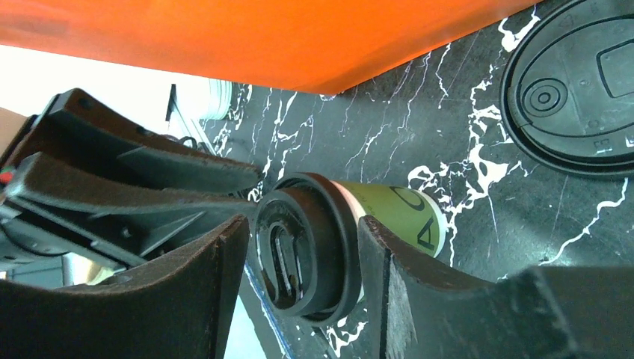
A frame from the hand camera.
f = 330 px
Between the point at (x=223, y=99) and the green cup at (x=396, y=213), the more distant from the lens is the point at (x=223, y=99).
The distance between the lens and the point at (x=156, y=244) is 0.199 meters.
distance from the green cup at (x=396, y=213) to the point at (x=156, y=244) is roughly 0.149 meters
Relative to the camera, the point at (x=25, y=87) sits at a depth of 0.580 meters.
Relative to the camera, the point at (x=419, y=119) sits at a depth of 0.253 meters.
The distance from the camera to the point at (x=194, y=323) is 0.083 meters.
